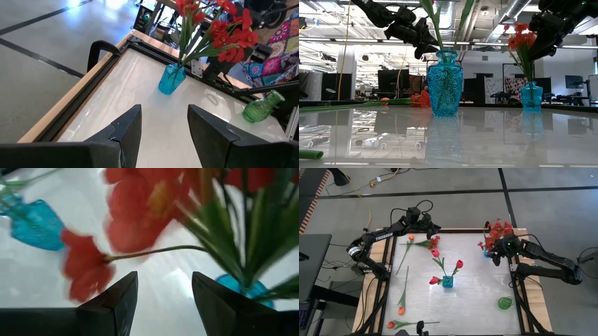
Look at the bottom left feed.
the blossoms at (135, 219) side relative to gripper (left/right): left
